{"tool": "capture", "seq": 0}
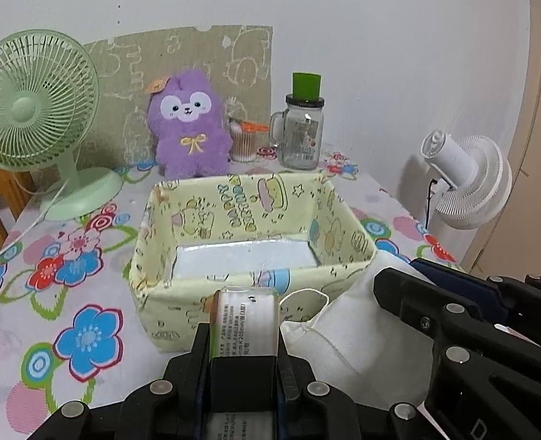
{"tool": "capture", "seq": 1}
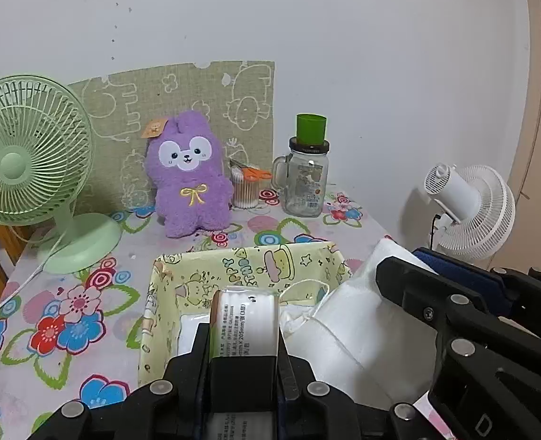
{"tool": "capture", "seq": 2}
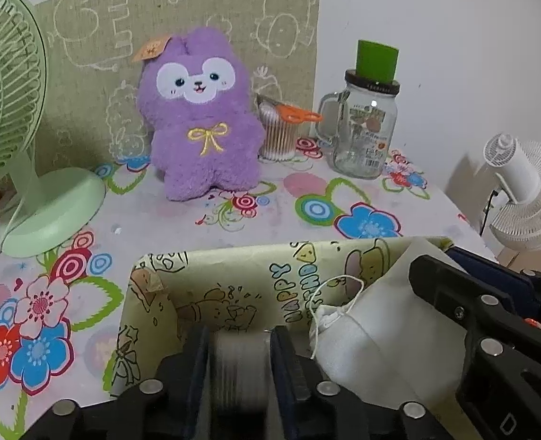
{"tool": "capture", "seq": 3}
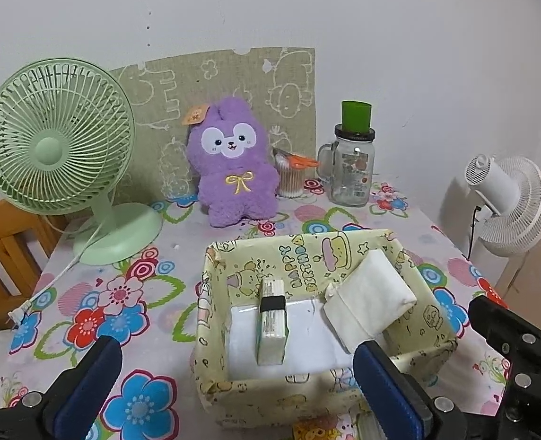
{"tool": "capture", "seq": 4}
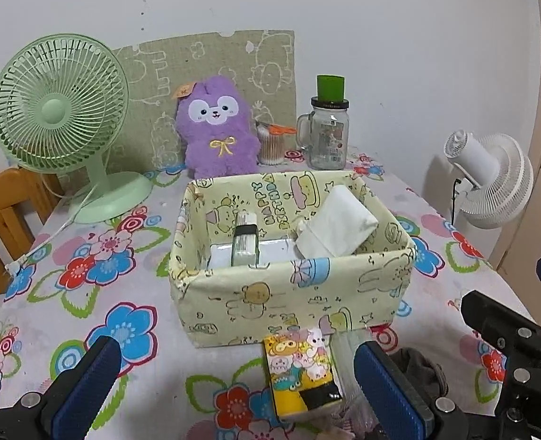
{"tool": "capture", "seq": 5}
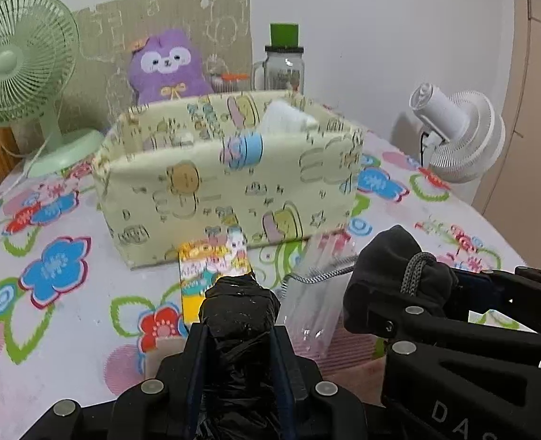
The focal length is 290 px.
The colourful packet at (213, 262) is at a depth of 8 inches.
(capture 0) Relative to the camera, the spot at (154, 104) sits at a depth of 18 inches.
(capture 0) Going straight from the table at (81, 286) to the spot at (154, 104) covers 13 inches.
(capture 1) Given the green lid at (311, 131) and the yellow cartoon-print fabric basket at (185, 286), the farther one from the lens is the green lid.
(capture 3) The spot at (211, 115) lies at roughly 19 inches from the camera.
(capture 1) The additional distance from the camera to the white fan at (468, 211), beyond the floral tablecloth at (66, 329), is 14 inches.
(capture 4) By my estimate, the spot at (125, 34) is 17 inches from the camera.
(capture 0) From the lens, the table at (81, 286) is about 11 inches away.
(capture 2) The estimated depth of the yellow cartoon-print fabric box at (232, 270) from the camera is 6 inches.
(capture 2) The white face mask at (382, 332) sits 5 inches from the camera.
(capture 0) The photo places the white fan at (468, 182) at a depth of 25 inches.
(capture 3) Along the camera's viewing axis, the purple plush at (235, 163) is 18 inches out.
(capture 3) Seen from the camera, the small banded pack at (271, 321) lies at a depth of 10 inches.
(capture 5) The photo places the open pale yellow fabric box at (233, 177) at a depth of 7 inches.
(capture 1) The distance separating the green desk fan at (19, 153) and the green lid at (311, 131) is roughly 17 inches.
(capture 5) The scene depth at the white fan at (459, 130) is 24 inches.
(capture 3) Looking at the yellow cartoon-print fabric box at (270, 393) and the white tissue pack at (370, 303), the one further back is the white tissue pack.
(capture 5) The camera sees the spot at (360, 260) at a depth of 5 inches.
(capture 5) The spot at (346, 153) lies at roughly 8 inches from the camera.
